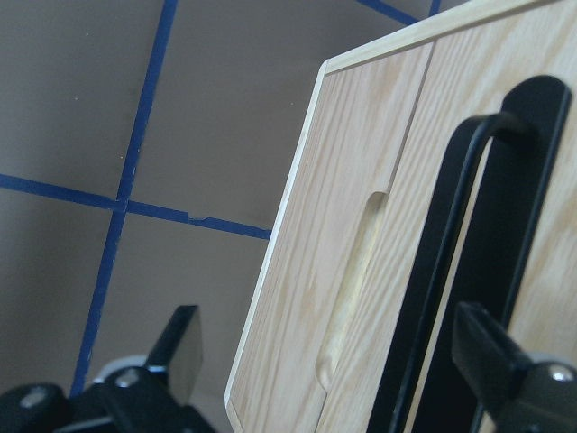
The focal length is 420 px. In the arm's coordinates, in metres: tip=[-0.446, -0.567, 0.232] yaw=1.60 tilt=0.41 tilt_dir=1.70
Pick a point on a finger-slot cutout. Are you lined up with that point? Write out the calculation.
Finger-slot cutout: pixel (356, 289)
Spot straight below the gripper: (211, 220)
Gap right in the picture ≈ 0.060 m
Gap up in the picture ≈ -0.024 m
Picture right, in the arm's axes = (cos(yaw), sin(yaw)) = (cos(1.60), sin(1.60)) = (-0.029, 1.000)
Picture up, in the arm's axes = (-sin(yaw), cos(yaw)) = (-1.000, -0.029)
Move = gap right * picture right + gap up * picture up = 0.060 * (-0.029, 1.000) + (-0.024) * (-1.000, -0.029) = (0.022, 0.061) m
New position = tip + move = (-0.446, -0.567) + (0.022, 0.061) = (-0.424, -0.506) m
Distance to move = sqrt(0.022^2 + 0.061^2) = 0.065 m
Lined up (within 0.02 m)? 0.065 >= 0.02, so no
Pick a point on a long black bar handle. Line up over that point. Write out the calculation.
Long black bar handle: pixel (446, 262)
Spot straight below the gripper: (211, 220)
Gap right in the picture ≈ 0.039 m
Gap up in the picture ≈ 0.022 m (measured parallel to the ground, though from here the point appears below the landing spot)
Picture right, in the arm's axes = (cos(yaw), sin(yaw)) = (cos(1.60), sin(1.60)) = (-0.029, 1.000)
Picture up, in the arm's axes = (-sin(yaw), cos(yaw)) = (-1.000, -0.029)
Move = gap right * picture right + gap up * picture up = 0.039 * (-0.029, 1.000) + 0.022 * (-1.000, -0.029) = (-0.023, 0.038) m
New position = tip + move = (-0.446, -0.567) + (-0.023, 0.038) = (-0.469, -0.529) m
Distance to move = sqrt((-0.023)^2 + 0.038^2) = 0.044 m
Lined up already (within 0.02 m)? 0.044 >= 0.02, so no
